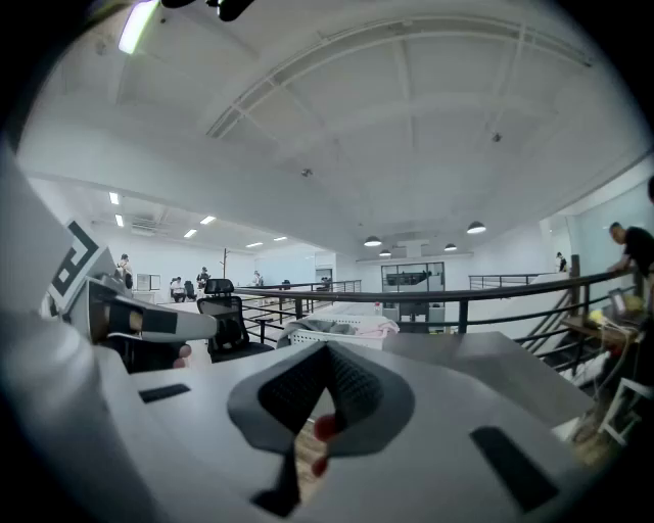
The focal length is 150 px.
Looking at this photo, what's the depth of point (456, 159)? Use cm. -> 245.8 cm
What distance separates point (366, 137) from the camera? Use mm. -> 2373 mm
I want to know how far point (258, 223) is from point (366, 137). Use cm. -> 264.2 cm
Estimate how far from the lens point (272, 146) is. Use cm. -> 239.1 cm
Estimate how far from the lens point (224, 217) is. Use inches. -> 87.0 in
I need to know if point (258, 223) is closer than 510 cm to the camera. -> Yes
